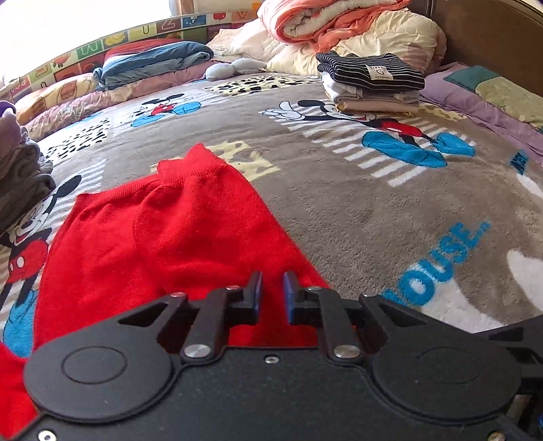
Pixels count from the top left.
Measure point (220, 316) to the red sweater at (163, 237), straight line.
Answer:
113 millimetres
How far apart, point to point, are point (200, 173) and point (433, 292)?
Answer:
228 millimetres
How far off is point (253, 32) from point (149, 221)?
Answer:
1269 millimetres
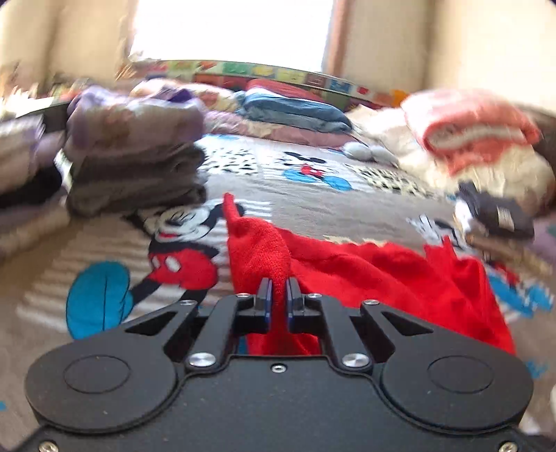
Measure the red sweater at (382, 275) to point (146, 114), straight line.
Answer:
376 millimetres
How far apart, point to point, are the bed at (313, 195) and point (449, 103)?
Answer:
798 millimetres
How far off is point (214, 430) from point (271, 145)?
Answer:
1034 millimetres
